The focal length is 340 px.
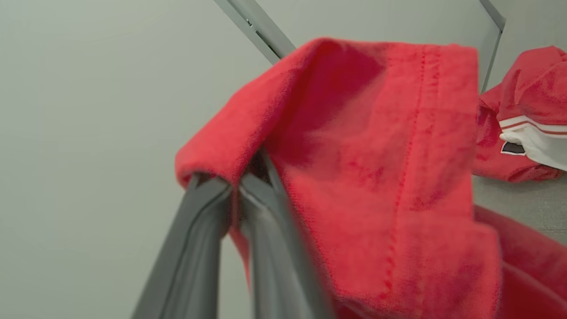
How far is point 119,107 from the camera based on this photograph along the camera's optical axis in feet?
1.664

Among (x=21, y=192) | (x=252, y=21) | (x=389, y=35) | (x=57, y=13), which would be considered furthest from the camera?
(x=389, y=35)

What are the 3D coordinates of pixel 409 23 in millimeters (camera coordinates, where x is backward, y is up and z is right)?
(-1017, 401, 368)

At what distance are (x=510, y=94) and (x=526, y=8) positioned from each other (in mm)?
460

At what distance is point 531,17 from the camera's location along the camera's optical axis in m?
0.762

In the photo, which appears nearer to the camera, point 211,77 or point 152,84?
point 152,84

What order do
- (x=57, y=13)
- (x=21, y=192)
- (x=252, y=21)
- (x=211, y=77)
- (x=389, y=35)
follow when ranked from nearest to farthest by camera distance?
1. (x=21, y=192)
2. (x=57, y=13)
3. (x=211, y=77)
4. (x=252, y=21)
5. (x=389, y=35)

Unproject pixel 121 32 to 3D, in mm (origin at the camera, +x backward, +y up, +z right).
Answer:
(-529, 219, -278)

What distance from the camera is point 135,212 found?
0.502 m

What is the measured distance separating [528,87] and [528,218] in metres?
0.177

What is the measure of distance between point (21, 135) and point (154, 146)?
193mm

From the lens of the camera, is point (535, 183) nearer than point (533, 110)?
No

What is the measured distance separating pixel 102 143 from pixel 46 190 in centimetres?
10.2

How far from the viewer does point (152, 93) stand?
0.545 metres

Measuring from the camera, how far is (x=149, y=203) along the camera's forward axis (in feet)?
1.697

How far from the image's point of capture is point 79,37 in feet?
1.598

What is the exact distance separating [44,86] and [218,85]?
0.300 metres

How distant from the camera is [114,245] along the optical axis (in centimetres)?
47.8

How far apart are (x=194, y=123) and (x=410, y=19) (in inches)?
30.54

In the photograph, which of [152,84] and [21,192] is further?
[152,84]

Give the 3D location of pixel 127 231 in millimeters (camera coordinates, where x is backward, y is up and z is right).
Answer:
(-491, -109, -232)

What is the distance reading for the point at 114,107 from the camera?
50.1 centimetres

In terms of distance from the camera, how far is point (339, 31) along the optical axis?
2.771 ft
